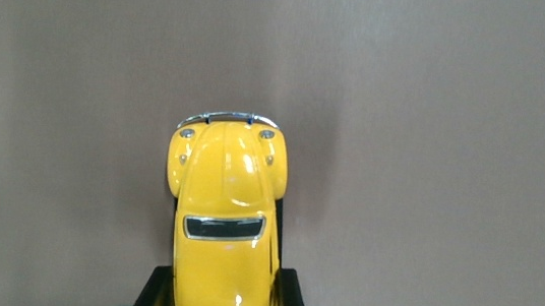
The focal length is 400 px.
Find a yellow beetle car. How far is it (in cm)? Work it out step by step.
Position in the image: (227, 158)
Endpoints: (174, 245), (279, 245)
Size in the image = 279 - 174 = 105 px
Physical size ≈ 3.9 cm
Distance from the camera = focal length · physical size / size in the image = 400 · 3.9 / 105 = 14.9 cm
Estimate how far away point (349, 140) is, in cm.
17.2
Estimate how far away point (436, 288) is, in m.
0.178
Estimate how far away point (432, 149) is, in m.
0.173
